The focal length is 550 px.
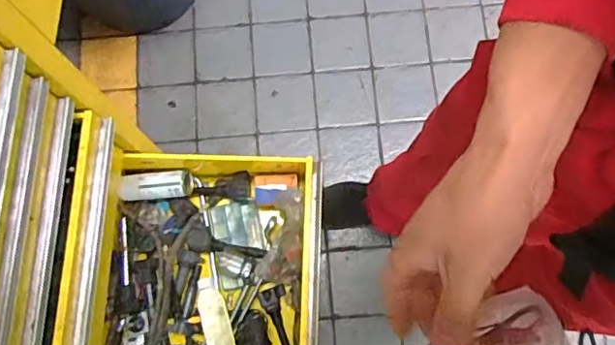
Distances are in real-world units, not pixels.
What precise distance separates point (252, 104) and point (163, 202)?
16.96 inches

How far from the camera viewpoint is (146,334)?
1.09 meters

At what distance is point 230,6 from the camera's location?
1.54m

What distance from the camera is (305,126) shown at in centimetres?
147.5

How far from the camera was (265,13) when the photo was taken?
60.50 inches

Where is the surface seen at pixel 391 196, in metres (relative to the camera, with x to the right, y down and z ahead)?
(0.172, 0.048, 1.125)

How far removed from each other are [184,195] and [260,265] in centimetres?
21.1

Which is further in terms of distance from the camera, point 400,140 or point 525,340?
point 400,140

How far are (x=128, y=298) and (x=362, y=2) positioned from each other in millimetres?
999

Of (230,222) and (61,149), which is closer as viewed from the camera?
(61,149)

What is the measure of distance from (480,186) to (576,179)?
14.0 cm

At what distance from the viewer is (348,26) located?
5.036 feet

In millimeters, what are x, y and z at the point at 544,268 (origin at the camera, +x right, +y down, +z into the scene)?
(246, 100, 575)

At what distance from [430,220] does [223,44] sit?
1.27 metres

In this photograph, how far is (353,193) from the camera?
1414 mm

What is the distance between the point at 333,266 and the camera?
4.559ft

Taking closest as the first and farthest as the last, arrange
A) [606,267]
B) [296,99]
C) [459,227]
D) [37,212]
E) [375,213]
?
1. [459,227]
2. [606,267]
3. [37,212]
4. [375,213]
5. [296,99]

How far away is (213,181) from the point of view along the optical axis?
3.909ft

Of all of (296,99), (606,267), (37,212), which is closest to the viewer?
(606,267)

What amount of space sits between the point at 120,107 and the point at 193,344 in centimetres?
67.9

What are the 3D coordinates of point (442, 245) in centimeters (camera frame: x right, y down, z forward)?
(8.2, 4.5, 33.9)

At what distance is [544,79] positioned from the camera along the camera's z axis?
32.1cm

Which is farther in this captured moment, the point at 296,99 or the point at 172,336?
the point at 296,99
